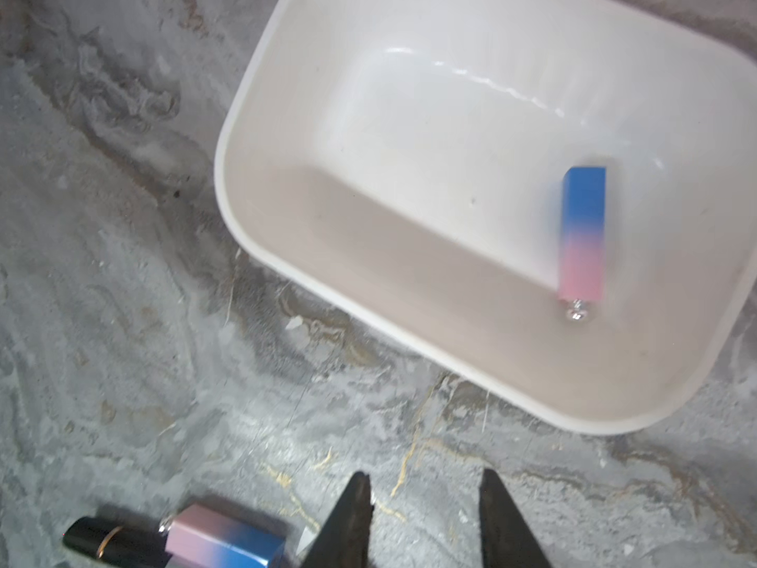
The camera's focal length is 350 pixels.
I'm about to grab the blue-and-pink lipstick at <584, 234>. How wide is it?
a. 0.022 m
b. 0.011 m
a. 0.022 m

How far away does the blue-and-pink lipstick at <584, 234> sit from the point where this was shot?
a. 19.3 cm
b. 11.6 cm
a. 19.3 cm

